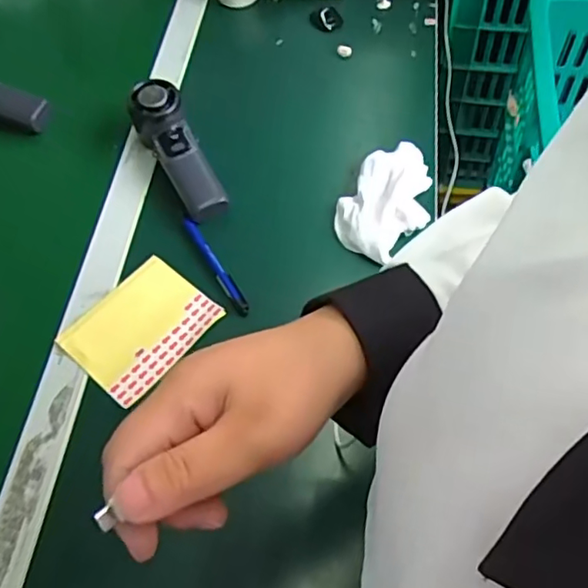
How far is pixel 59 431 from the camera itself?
0.484 meters

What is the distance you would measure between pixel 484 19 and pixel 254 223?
15.39 inches

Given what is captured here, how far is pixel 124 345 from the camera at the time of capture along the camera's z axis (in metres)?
0.521

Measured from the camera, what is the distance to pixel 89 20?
1638 mm

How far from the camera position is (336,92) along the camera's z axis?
68.6 centimetres

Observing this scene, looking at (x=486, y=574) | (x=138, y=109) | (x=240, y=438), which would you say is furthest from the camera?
(x=138, y=109)

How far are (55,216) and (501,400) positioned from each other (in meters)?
0.750

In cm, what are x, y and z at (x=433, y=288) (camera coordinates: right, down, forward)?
(6.5, -0.3, 27.3)

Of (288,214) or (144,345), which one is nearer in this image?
(144,345)

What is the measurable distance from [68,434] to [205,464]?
0.315 meters

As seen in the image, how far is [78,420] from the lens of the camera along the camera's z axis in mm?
486

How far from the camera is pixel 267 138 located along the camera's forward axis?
2.219ft

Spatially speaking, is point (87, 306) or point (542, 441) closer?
point (542, 441)

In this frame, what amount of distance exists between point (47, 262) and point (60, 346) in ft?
1.082

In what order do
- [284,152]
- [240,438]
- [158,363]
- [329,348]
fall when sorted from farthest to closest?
[284,152], [158,363], [329,348], [240,438]

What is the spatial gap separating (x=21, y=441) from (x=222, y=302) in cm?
20.4

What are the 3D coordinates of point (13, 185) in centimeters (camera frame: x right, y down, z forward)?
(-36.8, -14.2, 76.5)

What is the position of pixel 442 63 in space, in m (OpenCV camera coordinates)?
(0.205, -0.319, 0.807)

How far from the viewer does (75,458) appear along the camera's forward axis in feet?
1.579

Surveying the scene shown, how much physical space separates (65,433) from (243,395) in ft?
1.038

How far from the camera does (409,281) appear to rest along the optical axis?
27.4cm

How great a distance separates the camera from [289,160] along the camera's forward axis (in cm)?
68.9
